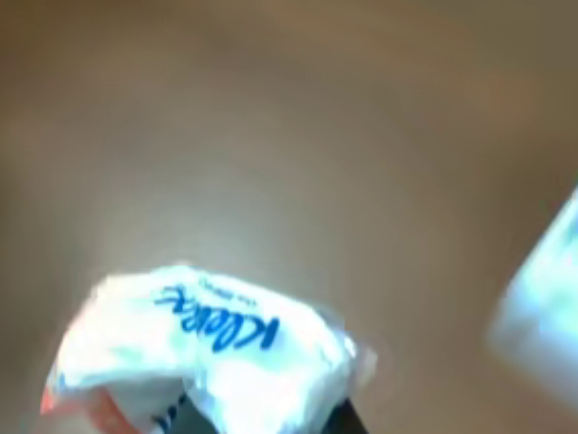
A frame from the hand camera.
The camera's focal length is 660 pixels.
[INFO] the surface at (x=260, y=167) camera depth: 50.2 centimetres
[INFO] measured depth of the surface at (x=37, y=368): 43.7 centimetres
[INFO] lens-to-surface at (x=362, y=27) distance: 57.0 centimetres
